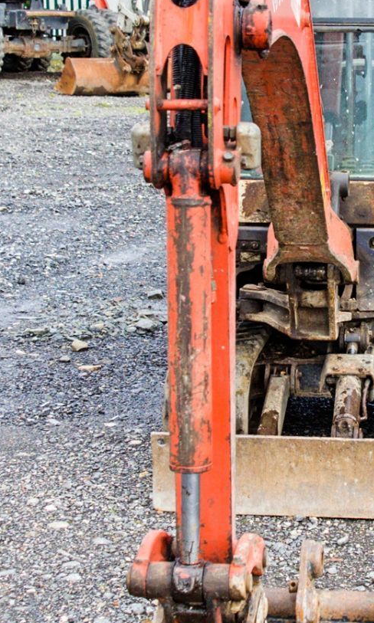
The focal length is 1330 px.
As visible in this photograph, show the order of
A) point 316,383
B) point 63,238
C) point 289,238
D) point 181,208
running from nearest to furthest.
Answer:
point 181,208 → point 289,238 → point 316,383 → point 63,238

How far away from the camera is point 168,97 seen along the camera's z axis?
2.65m

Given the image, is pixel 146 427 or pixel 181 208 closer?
pixel 181 208

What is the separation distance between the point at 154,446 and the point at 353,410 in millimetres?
712

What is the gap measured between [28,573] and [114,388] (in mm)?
1825

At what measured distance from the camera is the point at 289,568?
406 centimetres

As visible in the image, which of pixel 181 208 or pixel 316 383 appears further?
pixel 316 383

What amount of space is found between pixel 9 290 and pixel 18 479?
9.90 ft

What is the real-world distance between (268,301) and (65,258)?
4015 millimetres

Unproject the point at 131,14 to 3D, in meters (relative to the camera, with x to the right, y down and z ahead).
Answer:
(-0.74, -3.95, 17.71)

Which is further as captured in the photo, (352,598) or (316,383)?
(316,383)

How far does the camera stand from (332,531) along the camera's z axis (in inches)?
171

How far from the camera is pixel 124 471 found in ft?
16.0

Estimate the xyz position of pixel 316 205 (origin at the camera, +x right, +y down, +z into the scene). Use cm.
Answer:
(39, -32, 398)

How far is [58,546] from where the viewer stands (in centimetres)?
428

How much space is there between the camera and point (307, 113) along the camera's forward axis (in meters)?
3.65

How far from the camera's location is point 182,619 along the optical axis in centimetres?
275

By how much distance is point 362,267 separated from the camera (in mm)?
4537

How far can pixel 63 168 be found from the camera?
1233 cm

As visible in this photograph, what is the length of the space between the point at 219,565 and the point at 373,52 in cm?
239

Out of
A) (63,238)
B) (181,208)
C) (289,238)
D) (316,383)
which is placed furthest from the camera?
(63,238)

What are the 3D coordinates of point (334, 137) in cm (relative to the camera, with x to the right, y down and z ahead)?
(51, -61, 462)

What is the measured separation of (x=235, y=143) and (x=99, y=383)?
11.1 feet
